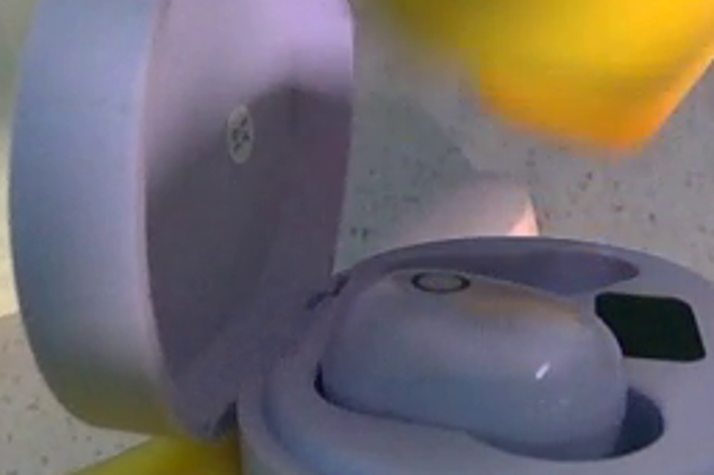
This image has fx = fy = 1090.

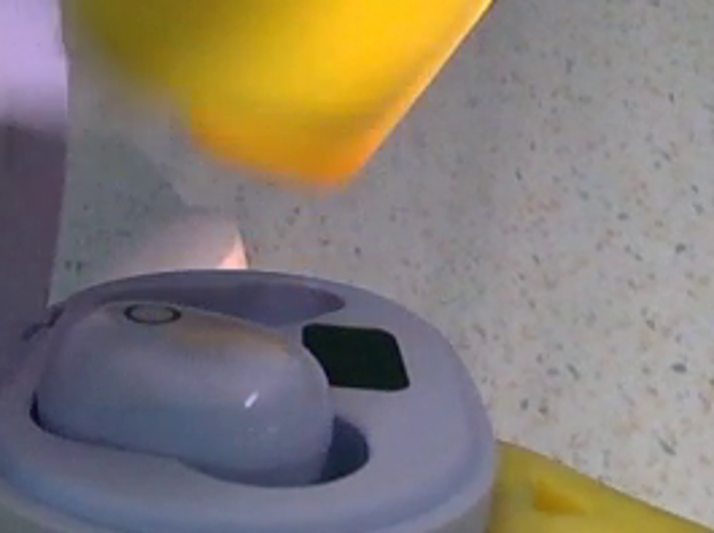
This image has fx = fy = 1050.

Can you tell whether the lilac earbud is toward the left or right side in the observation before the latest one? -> right
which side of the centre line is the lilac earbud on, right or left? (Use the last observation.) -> left
